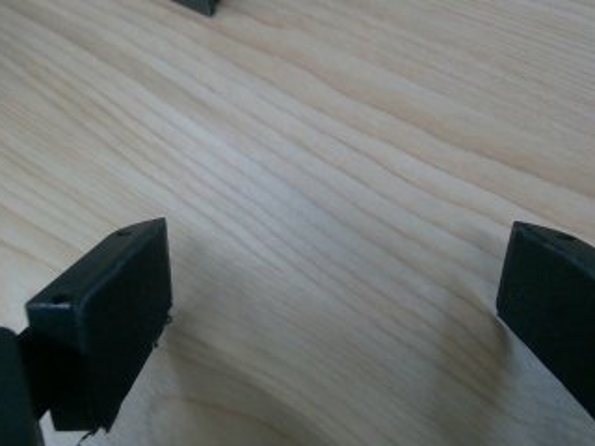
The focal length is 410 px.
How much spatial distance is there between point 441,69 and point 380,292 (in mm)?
91

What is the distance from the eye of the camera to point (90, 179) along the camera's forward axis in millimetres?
124

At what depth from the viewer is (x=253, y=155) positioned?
0.128 meters

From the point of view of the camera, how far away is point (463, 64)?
0.150m

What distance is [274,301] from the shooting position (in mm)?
105

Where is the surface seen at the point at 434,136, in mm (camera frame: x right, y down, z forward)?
(45, -28, 132)

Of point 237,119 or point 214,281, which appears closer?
point 214,281

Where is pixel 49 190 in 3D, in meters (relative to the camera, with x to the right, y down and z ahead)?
(-0.076, -0.010, 0.122)

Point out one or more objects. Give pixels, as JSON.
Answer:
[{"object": "basket", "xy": [203, 6]}]

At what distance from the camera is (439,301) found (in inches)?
4.15

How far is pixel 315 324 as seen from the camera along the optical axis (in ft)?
0.336

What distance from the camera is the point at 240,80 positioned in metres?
0.145

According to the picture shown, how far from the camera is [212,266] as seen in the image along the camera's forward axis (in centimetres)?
11.0

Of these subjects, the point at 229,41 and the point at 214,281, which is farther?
the point at 229,41

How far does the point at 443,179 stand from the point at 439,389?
61mm

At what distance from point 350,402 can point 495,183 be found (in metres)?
0.078

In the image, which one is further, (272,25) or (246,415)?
(272,25)

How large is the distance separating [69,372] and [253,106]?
102 mm
